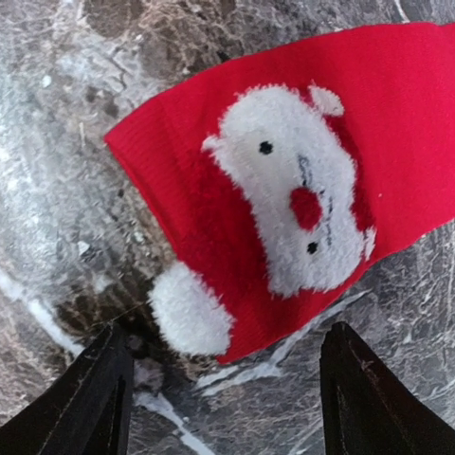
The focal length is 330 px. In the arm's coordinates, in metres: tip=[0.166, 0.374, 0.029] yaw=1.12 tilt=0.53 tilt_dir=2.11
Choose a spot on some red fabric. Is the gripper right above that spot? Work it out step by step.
Red fabric: pixel (437, 123)
Going straight down, the gripper lands at: (225, 338)
Gap right in the image ≈ 0.083 m
Gap up in the image ≈ 0.065 m
Image right, in the arm's axes = (cos(yaw), sin(yaw)) = (cos(1.12), sin(1.12)) = (0.436, 0.900)
Image up, in the arm's axes = (-sin(yaw), cos(yaw)) = (-0.900, 0.436)
Move = gap right * image right + gap up * image up = 0.083 * (0.436, 0.900) + 0.065 * (-0.900, 0.436) = (-0.022, 0.103) m
Goal = tip + move = (0.166, 0.374) + (-0.022, 0.103) = (0.144, 0.477) m
Length of the move = sqrt((-0.022)^2 + 0.103^2) = 0.105 m
Lined up (within 0.02 m)? 0.105 >= 0.02, so no
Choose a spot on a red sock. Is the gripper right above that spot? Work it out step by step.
Red sock: pixel (302, 160)
Going straight down, the gripper lands at: (225, 338)
Gap right in the image ≈ 0.022 m
Gap up in the image ≈ 0.047 m
Image right, in the arm's axes = (cos(yaw), sin(yaw)) = (cos(1.12), sin(1.12)) = (0.436, 0.900)
Image up, in the arm's axes = (-sin(yaw), cos(yaw)) = (-0.900, 0.436)
Move = gap right * image right + gap up * image up = 0.022 * (0.436, 0.900) + 0.047 * (-0.900, 0.436) = (-0.033, 0.040) m
Goal = tip + move = (0.166, 0.374) + (-0.033, 0.040) = (0.133, 0.414) m
Length of the move = sqrt((-0.033)^2 + 0.040^2) = 0.052 m
Lined up (within 0.02 m)? 0.052 >= 0.02, so no
